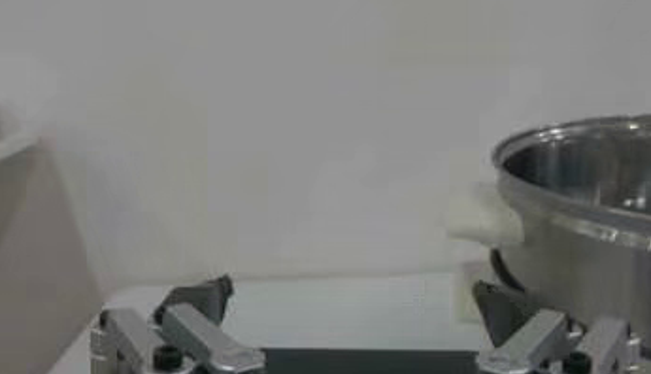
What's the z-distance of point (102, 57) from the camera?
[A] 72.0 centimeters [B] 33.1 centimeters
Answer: A
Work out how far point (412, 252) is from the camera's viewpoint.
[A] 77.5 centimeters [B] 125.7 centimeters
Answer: A
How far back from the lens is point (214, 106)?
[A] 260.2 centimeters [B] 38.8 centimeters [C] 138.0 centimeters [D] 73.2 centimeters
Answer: D
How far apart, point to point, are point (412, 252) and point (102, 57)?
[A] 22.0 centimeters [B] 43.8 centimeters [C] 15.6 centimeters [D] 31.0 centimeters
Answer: B
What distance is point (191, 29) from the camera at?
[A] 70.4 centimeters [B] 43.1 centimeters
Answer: A
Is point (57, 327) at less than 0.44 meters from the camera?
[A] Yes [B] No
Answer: B
